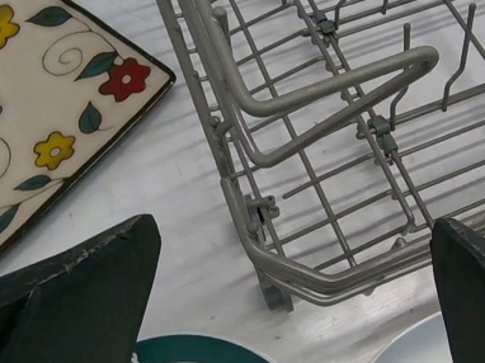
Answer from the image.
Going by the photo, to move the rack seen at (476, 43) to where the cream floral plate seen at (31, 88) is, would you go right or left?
left
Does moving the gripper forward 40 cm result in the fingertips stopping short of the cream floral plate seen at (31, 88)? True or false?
false
